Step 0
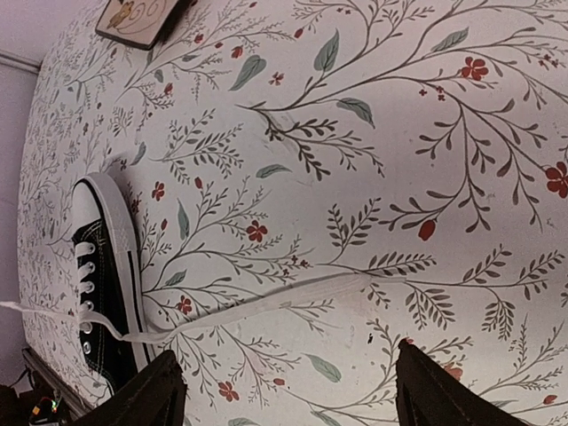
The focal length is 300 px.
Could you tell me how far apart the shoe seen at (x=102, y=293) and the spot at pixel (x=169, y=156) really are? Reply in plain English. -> I get 12.8cm.
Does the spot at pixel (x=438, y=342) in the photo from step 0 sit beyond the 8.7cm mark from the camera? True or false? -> True
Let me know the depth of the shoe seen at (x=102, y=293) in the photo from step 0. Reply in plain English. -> Estimated at 21.3cm.
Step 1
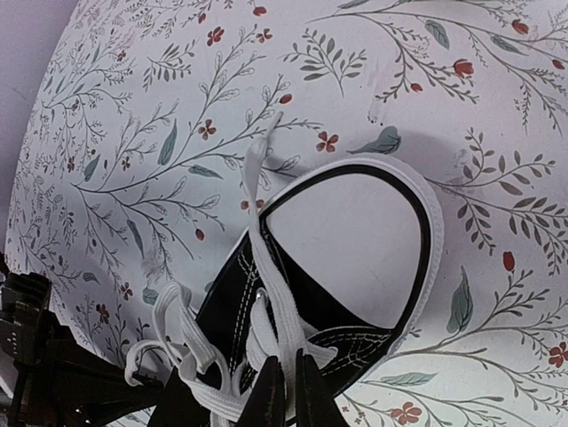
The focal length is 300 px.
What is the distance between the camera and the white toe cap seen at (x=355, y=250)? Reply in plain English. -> The depth is 12.0cm.
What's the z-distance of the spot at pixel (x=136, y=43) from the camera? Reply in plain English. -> Roughly 24.4cm from the viewpoint.
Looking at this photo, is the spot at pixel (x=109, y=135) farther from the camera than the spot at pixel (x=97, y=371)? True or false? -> True
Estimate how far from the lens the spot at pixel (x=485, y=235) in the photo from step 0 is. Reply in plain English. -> Maybe 12.8cm.
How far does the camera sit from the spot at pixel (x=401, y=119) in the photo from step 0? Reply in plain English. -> It's roughly 15.2cm from the lens.
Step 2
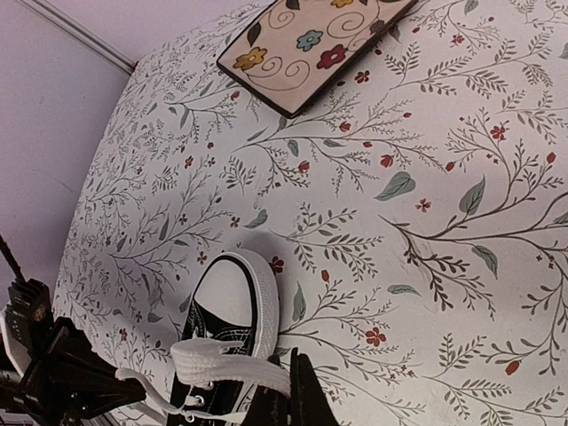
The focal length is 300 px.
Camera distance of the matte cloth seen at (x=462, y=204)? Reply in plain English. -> Estimated at 19.4cm.
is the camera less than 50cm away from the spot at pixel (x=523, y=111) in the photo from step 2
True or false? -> True
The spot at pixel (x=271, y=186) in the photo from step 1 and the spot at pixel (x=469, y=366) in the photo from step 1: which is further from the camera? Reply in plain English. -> The spot at pixel (x=271, y=186) in the photo from step 1 sits farther back.
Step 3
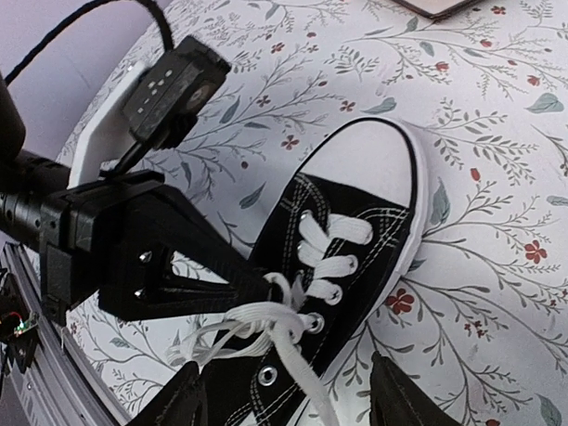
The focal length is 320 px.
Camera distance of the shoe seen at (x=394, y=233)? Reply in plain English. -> 15.1cm or so.
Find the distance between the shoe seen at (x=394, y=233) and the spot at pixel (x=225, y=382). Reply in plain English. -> Just about 12.0cm.
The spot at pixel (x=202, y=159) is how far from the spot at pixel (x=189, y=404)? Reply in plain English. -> About 23.8cm, straight-line.
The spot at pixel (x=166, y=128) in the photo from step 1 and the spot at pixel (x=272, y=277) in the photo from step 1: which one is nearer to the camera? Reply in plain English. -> Should be the spot at pixel (x=272, y=277) in the photo from step 1.
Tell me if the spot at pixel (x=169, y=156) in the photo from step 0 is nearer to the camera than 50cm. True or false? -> True
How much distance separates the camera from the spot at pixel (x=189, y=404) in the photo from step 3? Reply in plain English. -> Approximately 7.7cm.
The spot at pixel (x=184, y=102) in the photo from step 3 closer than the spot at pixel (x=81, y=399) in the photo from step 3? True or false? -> True
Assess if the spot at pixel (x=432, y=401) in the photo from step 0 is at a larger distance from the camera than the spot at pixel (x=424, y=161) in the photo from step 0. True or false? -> False
